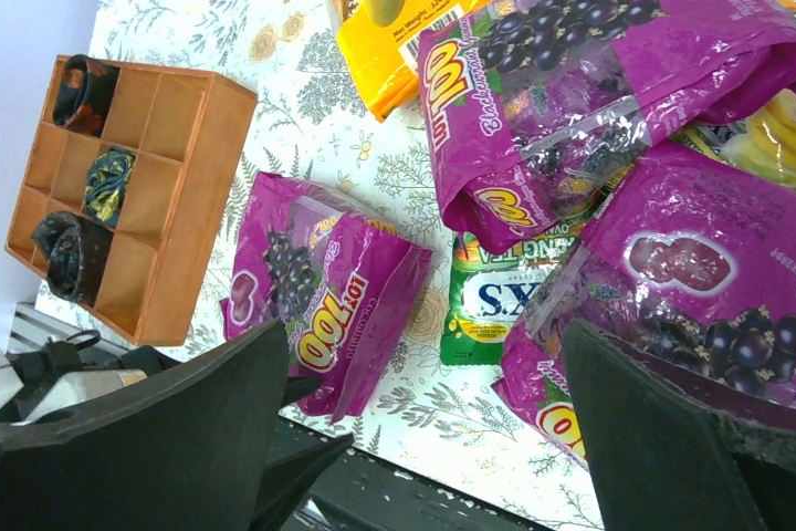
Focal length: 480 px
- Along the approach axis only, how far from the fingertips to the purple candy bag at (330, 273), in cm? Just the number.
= 11.4
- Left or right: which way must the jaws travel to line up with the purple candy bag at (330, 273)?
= left
